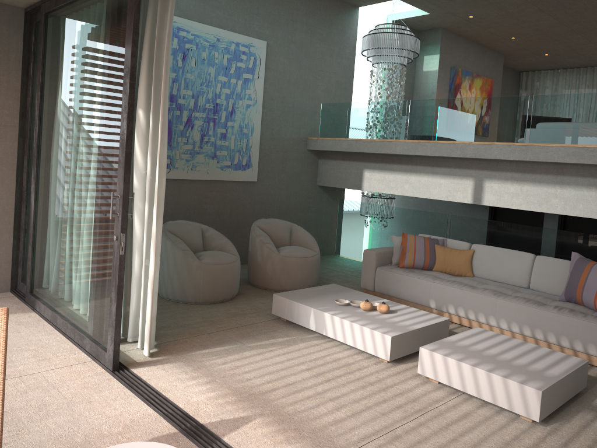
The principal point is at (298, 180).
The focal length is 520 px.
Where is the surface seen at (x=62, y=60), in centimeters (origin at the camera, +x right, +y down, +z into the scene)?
(-209, -106, 457)

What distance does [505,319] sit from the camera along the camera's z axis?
4969 millimetres

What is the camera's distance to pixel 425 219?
7.62m

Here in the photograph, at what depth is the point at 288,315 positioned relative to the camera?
495cm

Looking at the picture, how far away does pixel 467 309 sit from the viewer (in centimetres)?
525

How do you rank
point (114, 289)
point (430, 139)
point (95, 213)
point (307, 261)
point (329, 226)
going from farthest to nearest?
point (329, 226), point (430, 139), point (307, 261), point (95, 213), point (114, 289)

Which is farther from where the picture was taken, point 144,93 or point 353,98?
point 353,98

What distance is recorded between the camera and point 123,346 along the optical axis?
414 cm

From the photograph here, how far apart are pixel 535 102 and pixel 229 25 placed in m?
4.05

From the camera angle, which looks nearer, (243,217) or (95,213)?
(95,213)

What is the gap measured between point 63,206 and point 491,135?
190 inches

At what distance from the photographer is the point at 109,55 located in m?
3.86

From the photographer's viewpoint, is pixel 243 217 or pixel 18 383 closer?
pixel 18 383

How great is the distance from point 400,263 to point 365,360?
2065 millimetres

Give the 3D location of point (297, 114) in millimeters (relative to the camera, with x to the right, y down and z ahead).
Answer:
(-23, -1047, 8096)

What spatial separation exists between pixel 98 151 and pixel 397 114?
451cm

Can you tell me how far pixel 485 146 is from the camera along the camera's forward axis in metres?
6.13

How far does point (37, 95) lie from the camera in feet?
16.3

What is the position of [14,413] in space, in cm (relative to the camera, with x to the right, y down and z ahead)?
(-168, 137, 304)

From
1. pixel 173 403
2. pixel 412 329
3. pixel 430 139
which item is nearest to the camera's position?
pixel 173 403

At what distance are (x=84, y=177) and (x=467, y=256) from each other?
4.24 m

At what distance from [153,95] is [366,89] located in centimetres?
601

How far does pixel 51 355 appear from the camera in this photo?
390cm
